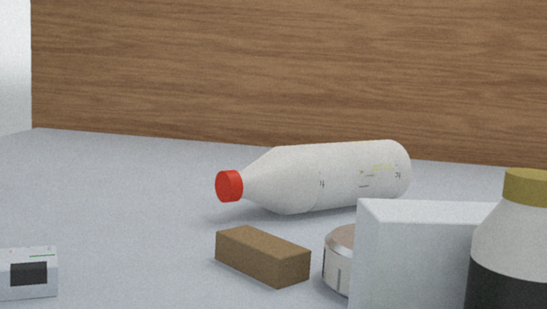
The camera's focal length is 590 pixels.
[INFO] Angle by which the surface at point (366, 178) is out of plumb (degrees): 5
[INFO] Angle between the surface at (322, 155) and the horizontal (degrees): 36
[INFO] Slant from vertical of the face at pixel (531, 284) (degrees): 1
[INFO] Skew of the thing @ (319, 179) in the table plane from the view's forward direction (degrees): 54
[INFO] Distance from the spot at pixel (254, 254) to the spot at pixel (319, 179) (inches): 6
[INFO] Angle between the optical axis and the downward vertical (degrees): 79
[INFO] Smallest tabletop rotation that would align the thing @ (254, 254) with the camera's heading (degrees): 44
